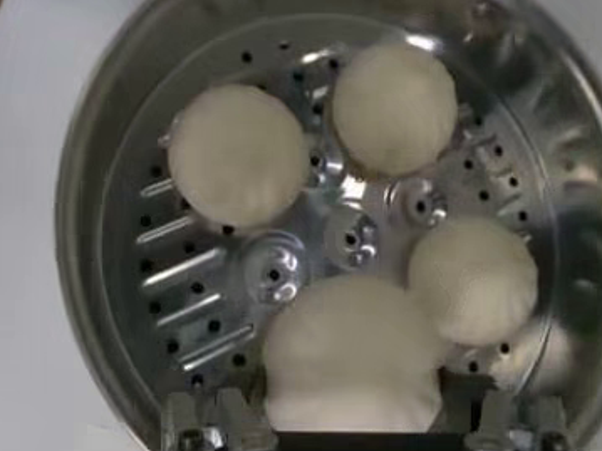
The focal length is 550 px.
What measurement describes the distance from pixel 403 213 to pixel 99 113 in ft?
0.559

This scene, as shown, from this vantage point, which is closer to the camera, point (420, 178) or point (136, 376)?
point (136, 376)

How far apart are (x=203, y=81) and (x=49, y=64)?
0.207 meters

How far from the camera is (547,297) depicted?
30.2 centimetres

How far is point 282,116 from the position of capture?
0.303 m

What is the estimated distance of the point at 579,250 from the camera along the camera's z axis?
0.292 m

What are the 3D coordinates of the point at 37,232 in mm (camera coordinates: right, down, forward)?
(-203, 6, 433)

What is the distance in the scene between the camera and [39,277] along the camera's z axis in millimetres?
428

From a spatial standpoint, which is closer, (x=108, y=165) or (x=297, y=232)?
(x=108, y=165)

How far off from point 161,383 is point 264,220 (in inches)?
4.04

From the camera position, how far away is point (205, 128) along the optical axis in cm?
29.3

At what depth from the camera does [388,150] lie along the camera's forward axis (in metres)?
0.305

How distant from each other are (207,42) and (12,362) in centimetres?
27.8

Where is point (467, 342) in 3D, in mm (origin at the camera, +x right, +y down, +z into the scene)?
(91, 64, 294)

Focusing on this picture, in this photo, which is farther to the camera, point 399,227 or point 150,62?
point 399,227

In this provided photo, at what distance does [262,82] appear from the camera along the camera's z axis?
1.099 feet

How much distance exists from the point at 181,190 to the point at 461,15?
0.614ft

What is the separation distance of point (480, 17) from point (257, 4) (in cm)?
12.6

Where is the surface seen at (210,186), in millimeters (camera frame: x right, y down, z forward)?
(-47, -20, 293)

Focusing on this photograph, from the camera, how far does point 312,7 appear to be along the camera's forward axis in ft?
1.087

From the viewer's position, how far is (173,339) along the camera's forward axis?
0.984 feet
